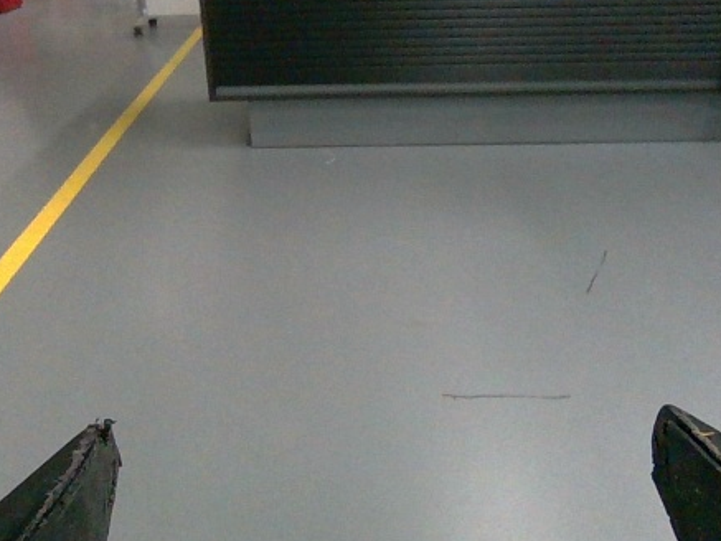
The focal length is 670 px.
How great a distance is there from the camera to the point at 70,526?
81 millimetres

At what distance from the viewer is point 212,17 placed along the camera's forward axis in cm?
155.9

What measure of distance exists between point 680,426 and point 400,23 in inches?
63.58

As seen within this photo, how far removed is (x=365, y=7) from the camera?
5.144 feet

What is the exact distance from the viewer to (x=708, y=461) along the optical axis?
0.288 feet

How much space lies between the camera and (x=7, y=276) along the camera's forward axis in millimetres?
1274

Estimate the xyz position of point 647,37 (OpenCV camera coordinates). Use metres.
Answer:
(0.688, -0.563, 1.636)

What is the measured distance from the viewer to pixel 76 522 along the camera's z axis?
0.083 m

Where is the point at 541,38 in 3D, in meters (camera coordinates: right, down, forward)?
(0.434, -0.559, 1.624)

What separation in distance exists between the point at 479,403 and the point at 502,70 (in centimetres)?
97.2

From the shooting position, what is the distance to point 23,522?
7.4 cm

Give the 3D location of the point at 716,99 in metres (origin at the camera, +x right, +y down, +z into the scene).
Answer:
(0.937, -0.452, 1.801)

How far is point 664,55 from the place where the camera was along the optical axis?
1.660 meters

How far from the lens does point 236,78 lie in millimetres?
1640
